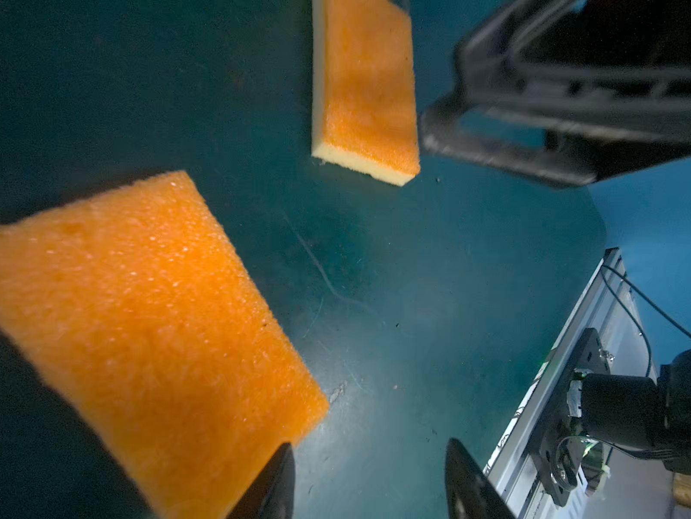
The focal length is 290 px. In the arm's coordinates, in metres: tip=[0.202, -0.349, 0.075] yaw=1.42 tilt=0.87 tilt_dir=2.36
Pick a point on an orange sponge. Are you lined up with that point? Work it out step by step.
Orange sponge: at (115, 285)
Where the gripper would land, going straight down: (307, 420)
Gap right in the picture ≈ -0.073 m
Gap up in the picture ≈ 0.051 m
Picture right, in the arm's axes = (cos(yaw), sin(yaw)) = (cos(1.42), sin(1.42)) = (0.150, 0.989)
Picture up, in the arm's axes = (-sin(yaw), cos(yaw)) = (-0.989, 0.150)
Move = gap right · picture right + gap up · picture up = -0.073 · (0.150, 0.989) + 0.051 · (-0.989, 0.150) = (-0.061, -0.065) m
Goal = tip + move = (0.202, -0.349) + (-0.061, -0.065) = (0.141, -0.414) m
Length of the move = √((-0.061)² + (-0.065)²) = 0.089 m
Lined up (within 0.02 m)? 0.089 ≥ 0.02, so no
